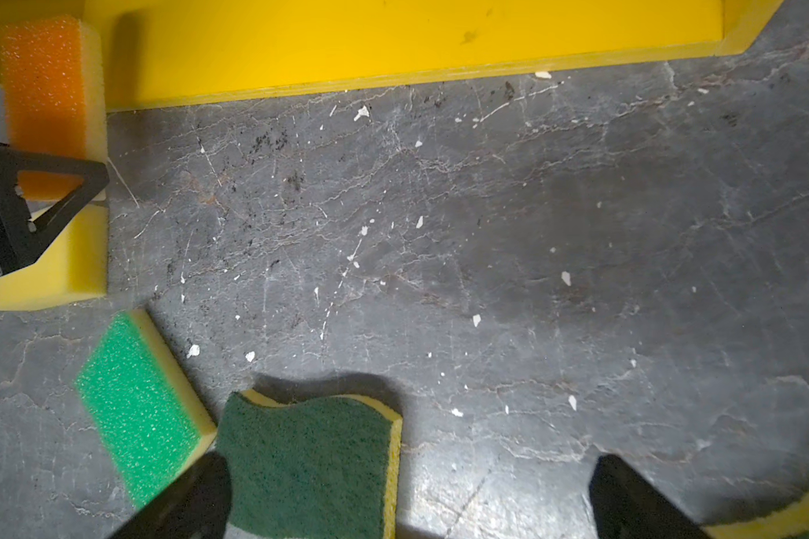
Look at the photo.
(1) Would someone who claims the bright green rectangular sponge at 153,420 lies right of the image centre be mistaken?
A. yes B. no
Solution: A
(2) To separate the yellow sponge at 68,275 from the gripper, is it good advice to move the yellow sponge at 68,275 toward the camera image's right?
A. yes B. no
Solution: B
